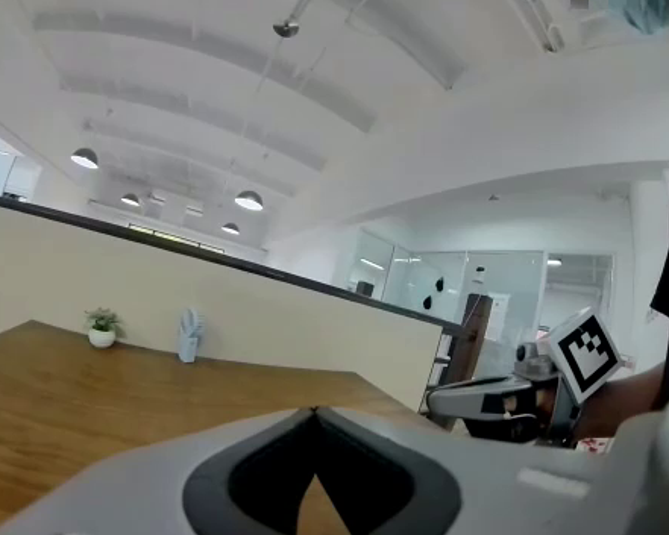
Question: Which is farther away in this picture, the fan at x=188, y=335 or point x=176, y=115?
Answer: Of the fan at x=188, y=335 and point x=176, y=115, the one sitting further away is point x=176, y=115.

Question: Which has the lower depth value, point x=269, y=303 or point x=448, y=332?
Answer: Depth-wise, of point x=269, y=303 and point x=448, y=332, the nearer is point x=269, y=303.

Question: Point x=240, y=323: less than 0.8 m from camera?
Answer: yes

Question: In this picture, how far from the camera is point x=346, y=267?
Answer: Seen from the camera, point x=346, y=267 lies at a depth of 3.81 m.

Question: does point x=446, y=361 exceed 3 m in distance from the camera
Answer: no

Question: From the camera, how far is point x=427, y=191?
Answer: Point x=427, y=191 is at a depth of 2.20 m.

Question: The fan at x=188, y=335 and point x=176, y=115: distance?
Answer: The straight-line distance between the fan at x=188, y=335 and point x=176, y=115 is 4.54 m.

